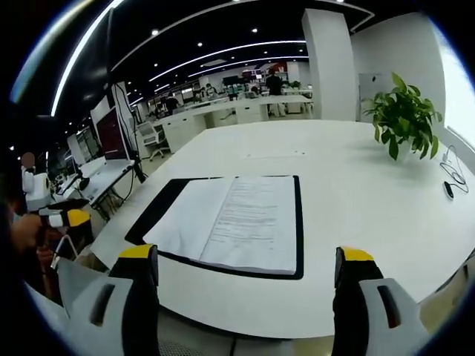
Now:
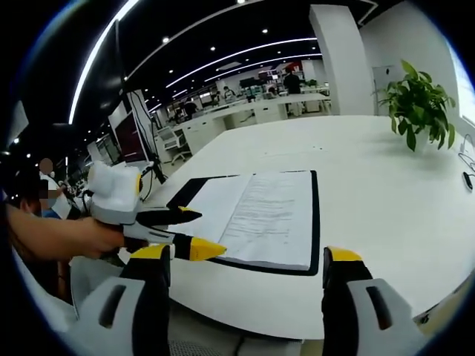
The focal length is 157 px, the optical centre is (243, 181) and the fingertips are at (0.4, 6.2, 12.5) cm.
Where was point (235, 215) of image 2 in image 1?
[219, 220]
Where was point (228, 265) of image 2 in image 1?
[215, 270]
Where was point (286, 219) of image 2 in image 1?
[270, 225]
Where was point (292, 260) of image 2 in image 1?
[278, 265]
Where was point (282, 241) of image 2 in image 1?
[267, 247]
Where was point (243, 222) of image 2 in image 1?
[227, 227]
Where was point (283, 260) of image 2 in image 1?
[269, 265]
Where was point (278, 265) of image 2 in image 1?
[265, 270]
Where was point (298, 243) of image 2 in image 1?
[283, 249]
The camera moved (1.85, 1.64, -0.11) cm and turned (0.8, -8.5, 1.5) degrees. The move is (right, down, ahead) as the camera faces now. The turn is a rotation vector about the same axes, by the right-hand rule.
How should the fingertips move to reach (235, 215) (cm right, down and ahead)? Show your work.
In image 1: (219, 220)
Lens distortion: small
Corrected for the turn = (219, 220) rotated by (-0.8, 8.5, -1.5) degrees = (243, 222)
Disparity in x = 243 - 235 = 8 px, too small to triangulate
Depth by eye ~ 36.9 cm
Right of the camera = (x - centre x) * depth / focal length = (235 - 243) * 36.9 / 157 = -1.9 cm
Down from the camera = (y - centre y) * depth / focal length = (215 - 181) * 36.9 / 157 = 8.0 cm
From the fingertips = (right, down, depth) - fingertips = (-1.9, 8.0, 36.9) - (0.4, 6.2, 12.5) = (-2.3, 1.8, 24.4) cm
Is that point where the fingertips would close? no
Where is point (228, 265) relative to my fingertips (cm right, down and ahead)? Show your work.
In image 1: (215, 270)
Lens distortion: too large to triangulate
Depth by eye ~ 26.9 cm
Right of the camera ~ -2.8 cm
Down from the camera ~ 15.9 cm
From the fingertips = (right, down, depth) - fingertips = (-2.8, 15.9, 26.9) - (0.4, 6.2, 12.5) = (-3.2, 9.7, 14.4) cm
Is that point where the fingertips would close? no
